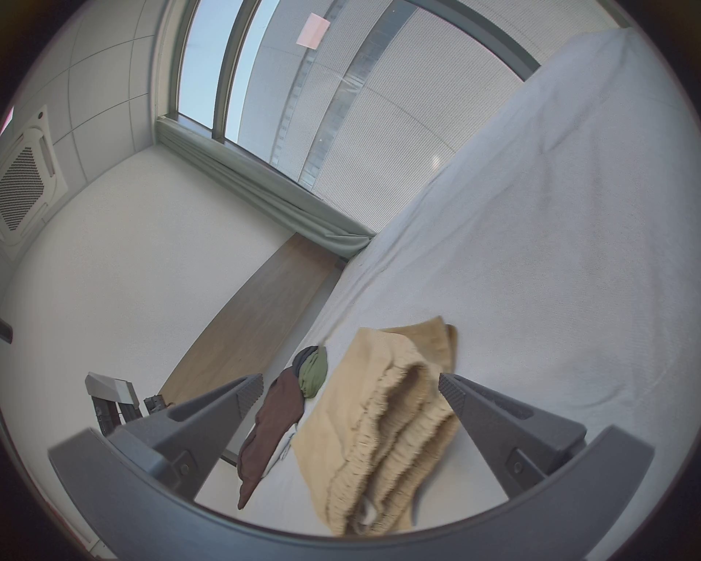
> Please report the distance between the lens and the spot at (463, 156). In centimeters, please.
54.2 cm.
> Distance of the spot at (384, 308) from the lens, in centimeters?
38.8 cm.
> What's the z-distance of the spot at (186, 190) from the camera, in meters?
1.141 m.
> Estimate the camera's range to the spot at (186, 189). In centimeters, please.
114.5 cm.
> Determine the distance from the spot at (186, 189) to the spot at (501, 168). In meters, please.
1.905 m.
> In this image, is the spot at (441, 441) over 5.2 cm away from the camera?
Yes.
